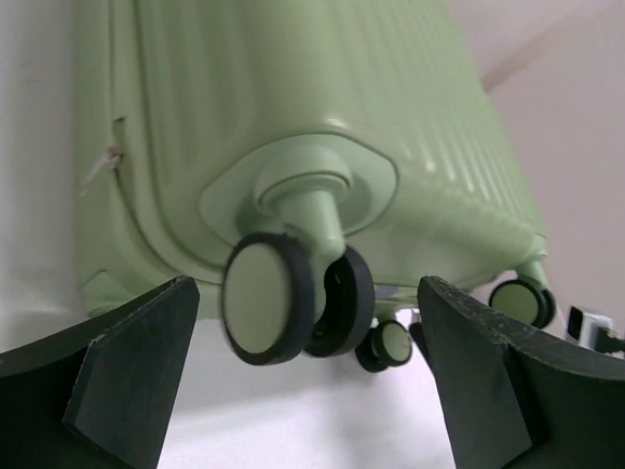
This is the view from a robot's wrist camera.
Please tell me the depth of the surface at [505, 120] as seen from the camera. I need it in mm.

873

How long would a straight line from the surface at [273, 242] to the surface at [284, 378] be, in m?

0.274

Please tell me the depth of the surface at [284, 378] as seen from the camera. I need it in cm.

41.2

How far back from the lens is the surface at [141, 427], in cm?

10.5

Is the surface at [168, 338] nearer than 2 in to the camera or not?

No

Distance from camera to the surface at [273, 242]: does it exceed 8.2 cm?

Yes

